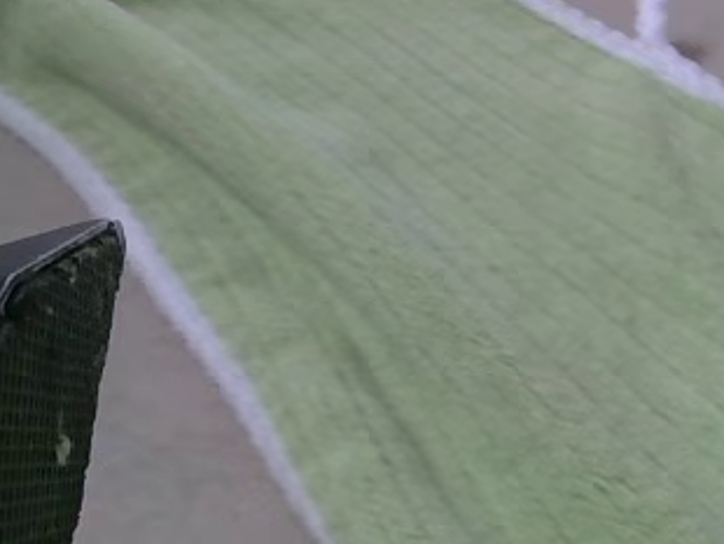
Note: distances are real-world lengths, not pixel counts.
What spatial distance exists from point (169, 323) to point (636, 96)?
0.165 meters

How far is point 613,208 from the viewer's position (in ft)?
0.851

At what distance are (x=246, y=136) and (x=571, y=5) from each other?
0.453ft

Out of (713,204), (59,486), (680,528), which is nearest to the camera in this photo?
(59,486)

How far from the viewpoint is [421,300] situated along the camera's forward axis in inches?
9.16

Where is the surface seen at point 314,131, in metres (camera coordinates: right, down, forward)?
(-0.015, -0.043, 0.280)

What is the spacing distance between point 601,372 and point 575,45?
0.144m

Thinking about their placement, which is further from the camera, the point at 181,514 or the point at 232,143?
the point at 232,143

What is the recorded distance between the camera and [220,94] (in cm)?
29.1

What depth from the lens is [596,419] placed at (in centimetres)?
20.5

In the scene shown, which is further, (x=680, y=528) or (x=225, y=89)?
(x=225, y=89)

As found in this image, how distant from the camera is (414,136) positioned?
0.283m

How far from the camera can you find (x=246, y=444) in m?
0.209

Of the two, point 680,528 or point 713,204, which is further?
point 713,204

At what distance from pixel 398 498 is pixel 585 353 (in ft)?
0.191

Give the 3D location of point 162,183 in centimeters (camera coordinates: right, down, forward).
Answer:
(-5.8, -2.6, 26.9)

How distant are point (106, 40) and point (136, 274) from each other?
10.0cm

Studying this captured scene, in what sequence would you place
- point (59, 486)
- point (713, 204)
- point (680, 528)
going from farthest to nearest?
point (713, 204) > point (680, 528) > point (59, 486)

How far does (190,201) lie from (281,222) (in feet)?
0.094

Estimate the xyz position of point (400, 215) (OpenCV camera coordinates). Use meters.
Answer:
(0.011, -0.016, 0.255)

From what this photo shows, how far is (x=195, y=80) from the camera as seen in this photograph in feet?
0.971

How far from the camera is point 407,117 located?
0.290 metres

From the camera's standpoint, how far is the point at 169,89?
0.961 ft
